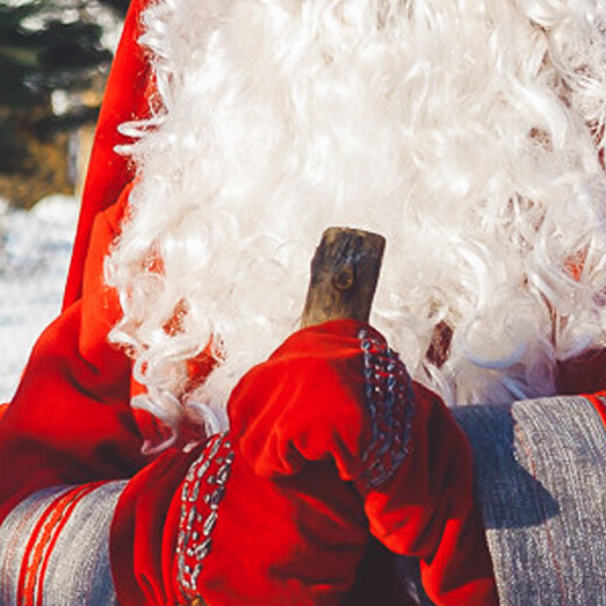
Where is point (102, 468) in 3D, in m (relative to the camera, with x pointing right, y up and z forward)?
(-0.28, -0.23, 1.94)

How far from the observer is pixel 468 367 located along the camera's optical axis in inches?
66.8

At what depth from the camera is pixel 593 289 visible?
5.47 ft

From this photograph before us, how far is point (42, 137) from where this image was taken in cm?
817

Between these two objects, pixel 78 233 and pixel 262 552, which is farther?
pixel 78 233

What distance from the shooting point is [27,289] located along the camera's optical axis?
11.1 metres

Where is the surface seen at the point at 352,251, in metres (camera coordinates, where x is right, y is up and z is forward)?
(0.05, 0.05, 1.45)

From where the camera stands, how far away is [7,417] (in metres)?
1.94

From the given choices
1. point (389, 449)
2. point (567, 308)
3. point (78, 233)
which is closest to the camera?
point (389, 449)

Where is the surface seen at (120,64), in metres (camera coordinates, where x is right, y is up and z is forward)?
(-0.29, 0.38, 2.18)

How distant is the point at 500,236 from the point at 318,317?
43 cm

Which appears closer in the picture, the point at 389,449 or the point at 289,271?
the point at 389,449

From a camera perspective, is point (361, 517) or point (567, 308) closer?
point (361, 517)

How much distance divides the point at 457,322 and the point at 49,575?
1.92 feet

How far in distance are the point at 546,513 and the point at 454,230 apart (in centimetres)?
52

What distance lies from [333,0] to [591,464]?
0.83m

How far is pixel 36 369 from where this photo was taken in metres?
2.01

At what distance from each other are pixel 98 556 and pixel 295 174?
60 centimetres

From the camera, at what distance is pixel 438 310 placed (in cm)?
176

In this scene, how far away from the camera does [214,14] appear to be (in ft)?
6.91

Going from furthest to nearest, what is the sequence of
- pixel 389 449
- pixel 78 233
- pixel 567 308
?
pixel 78 233 > pixel 567 308 > pixel 389 449

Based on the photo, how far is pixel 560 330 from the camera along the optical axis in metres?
1.69

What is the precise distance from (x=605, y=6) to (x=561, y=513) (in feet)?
2.55
